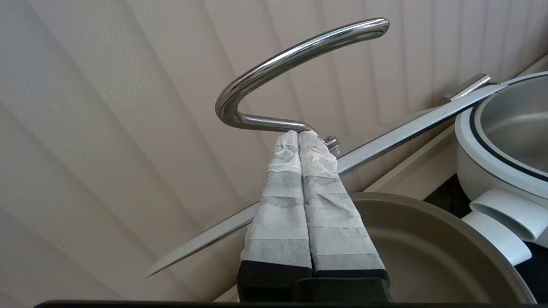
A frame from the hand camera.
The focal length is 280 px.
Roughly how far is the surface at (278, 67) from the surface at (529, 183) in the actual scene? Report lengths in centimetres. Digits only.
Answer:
36.7
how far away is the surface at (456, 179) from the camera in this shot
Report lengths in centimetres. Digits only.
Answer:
50.4
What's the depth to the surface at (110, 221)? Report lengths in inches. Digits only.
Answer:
13.7
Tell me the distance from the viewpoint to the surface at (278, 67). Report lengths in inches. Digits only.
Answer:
5.6
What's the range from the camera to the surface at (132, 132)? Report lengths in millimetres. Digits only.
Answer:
316
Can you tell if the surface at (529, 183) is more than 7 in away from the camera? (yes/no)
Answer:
Yes
